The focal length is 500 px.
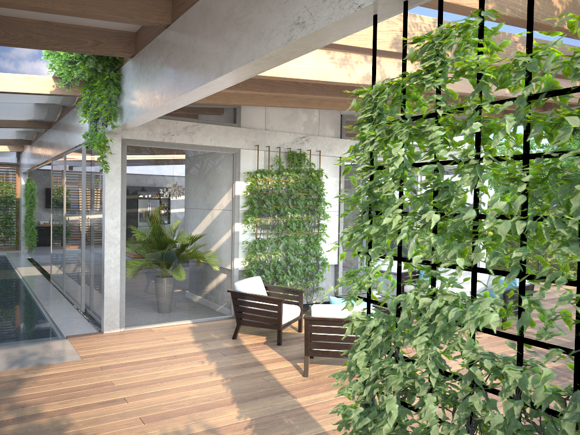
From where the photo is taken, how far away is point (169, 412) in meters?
4.27

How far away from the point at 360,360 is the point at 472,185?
3.25 ft

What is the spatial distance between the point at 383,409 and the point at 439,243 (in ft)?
3.01

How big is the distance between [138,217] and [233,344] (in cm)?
224

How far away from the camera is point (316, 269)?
28.1 feet

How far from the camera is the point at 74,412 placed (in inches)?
167

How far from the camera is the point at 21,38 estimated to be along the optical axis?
499 centimetres

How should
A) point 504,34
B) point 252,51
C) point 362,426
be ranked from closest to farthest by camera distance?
point 362,426 → point 252,51 → point 504,34

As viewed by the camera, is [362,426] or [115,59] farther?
[115,59]

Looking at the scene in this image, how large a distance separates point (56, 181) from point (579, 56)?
35.2 feet

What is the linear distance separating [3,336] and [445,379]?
22.1 ft

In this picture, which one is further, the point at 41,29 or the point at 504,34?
the point at 504,34

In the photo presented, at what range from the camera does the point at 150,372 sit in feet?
17.3

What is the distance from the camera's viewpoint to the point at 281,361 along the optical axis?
5.74 metres

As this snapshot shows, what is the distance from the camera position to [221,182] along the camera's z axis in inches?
304

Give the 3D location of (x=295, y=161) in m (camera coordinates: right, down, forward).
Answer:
(0.09, -0.91, 8.12)

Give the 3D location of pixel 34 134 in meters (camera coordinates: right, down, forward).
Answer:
(-6.97, -2.27, 13.72)

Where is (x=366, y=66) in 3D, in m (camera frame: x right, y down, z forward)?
(0.95, -1.87, 6.24)

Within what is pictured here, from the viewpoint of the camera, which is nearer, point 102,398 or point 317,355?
point 102,398

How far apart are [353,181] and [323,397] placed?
285cm

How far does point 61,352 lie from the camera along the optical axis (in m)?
5.95

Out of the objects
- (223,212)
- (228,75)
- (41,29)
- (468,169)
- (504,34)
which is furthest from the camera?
(223,212)

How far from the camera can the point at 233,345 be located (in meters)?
6.35
